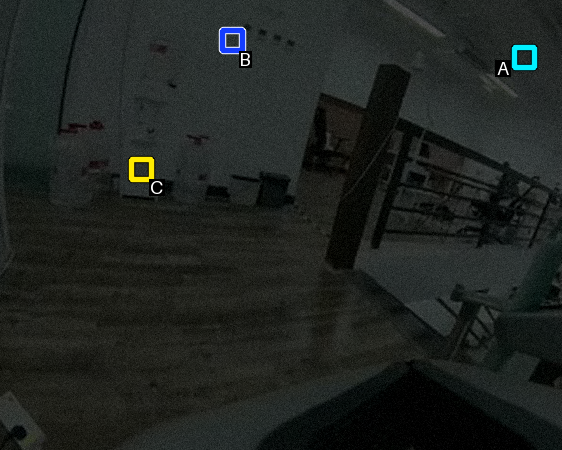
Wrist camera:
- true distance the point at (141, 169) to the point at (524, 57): 5.89 m
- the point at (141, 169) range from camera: 2.27 m
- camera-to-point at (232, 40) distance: 2.26 m
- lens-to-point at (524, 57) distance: 3.38 m
